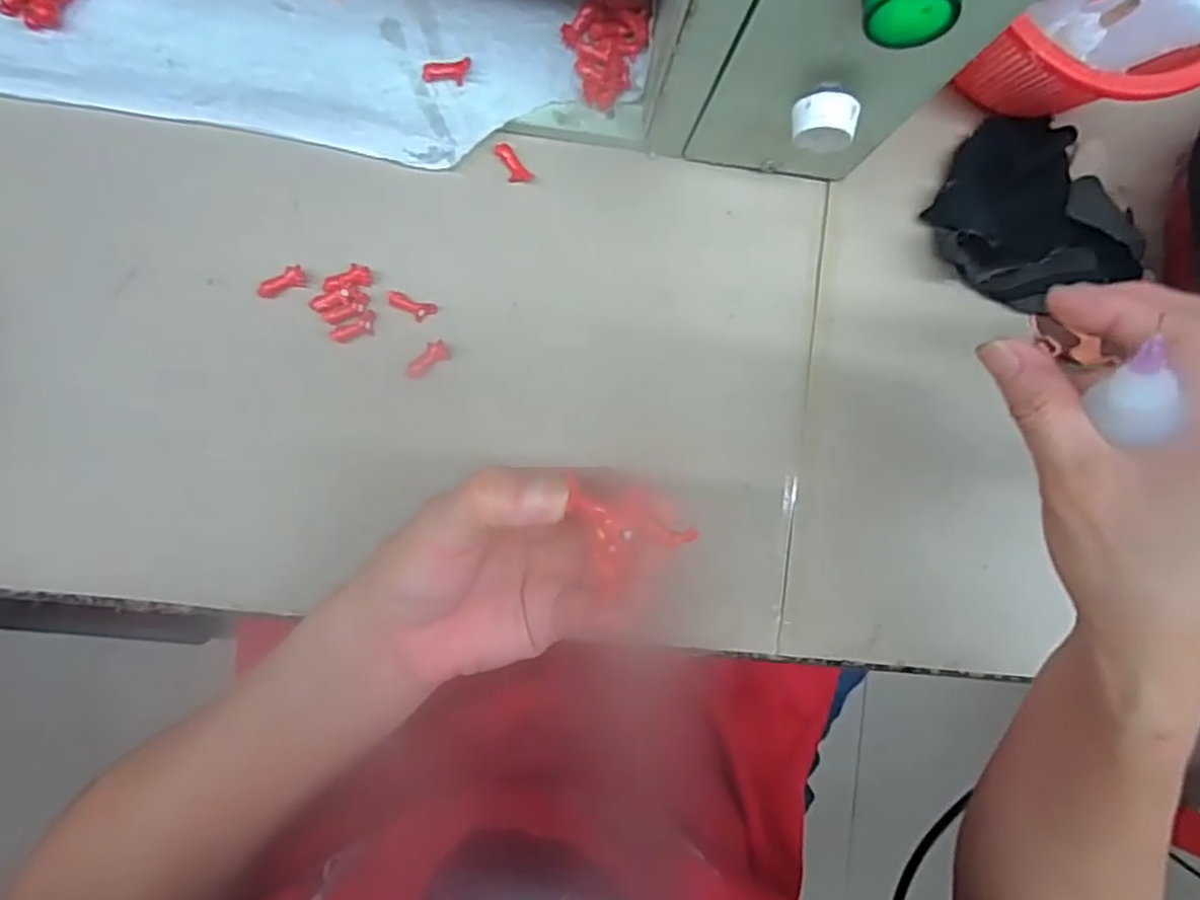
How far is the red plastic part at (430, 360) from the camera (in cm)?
33.0
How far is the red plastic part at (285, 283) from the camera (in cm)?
31.9
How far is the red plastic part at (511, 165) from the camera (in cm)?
33.3
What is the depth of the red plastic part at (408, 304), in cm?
32.7
